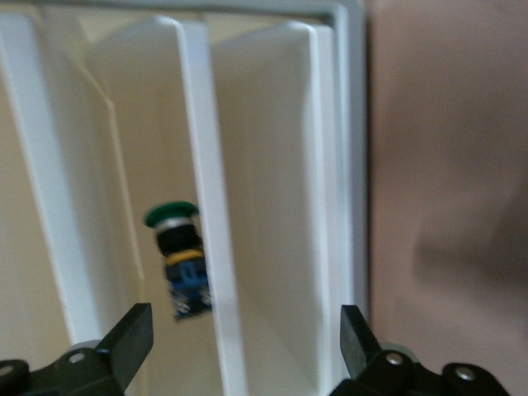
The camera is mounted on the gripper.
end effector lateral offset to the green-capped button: left by 5.6 centimeters
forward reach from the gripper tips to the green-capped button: 6.3 centimeters
